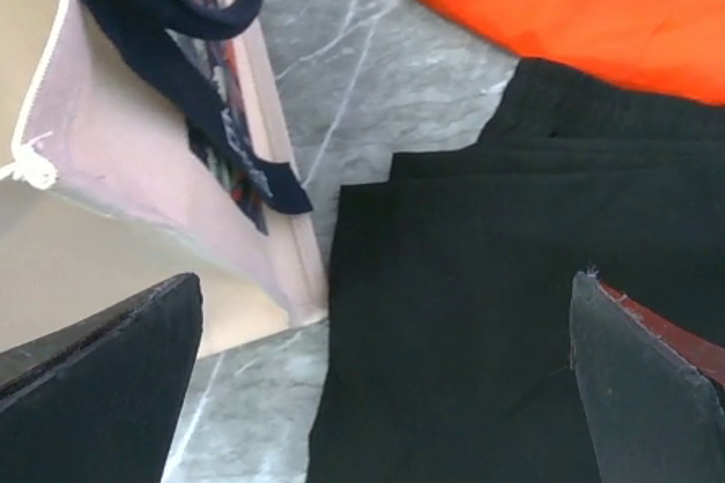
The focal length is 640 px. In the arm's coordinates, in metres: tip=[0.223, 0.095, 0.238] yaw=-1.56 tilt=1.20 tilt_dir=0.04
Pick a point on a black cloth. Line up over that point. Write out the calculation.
Black cloth: at (451, 439)
Spot straight below the gripper: (434, 369)
Offset right in the image: about 0.008 m
Offset up in the image: about -0.037 m
Image right, in the arm's axes = (cos(yaw), sin(yaw)) = (cos(-1.56), sin(-1.56)) = (0.011, -1.000)
Image up, in the arm's axes = (-sin(yaw), cos(yaw)) = (1.000, 0.011)
Move = offset right * image right + offset up * image up = 0.008 * (0.011, -1.000) + (-0.037) * (1.000, 0.011) = (-0.037, -0.008) m
New position = tip + move = (0.223, 0.095) + (-0.037, -0.008) = (0.186, 0.087) m
Distance to move = sqrt((-0.037)^2 + (-0.008)^2) = 0.038 m
Lined up already (within 0.02 m)? 0.038 >= 0.02, so no
